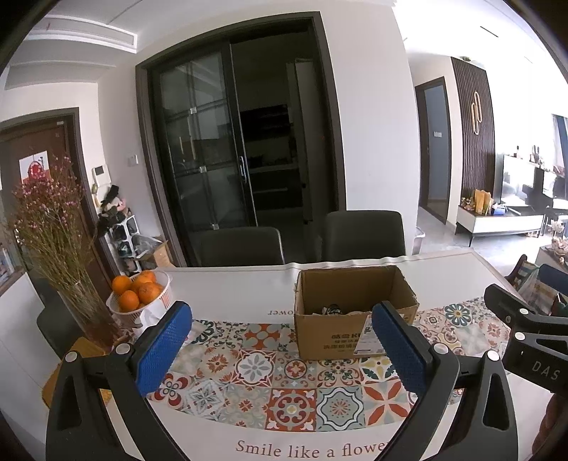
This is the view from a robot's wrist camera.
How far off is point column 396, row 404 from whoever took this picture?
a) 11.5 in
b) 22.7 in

a) 11.5 in

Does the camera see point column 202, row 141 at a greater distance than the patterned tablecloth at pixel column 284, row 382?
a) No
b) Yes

b) Yes

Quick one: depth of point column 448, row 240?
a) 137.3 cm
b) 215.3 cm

b) 215.3 cm

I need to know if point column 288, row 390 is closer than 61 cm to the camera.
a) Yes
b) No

a) Yes

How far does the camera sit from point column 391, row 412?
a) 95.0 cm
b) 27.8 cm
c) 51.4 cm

b) 27.8 cm

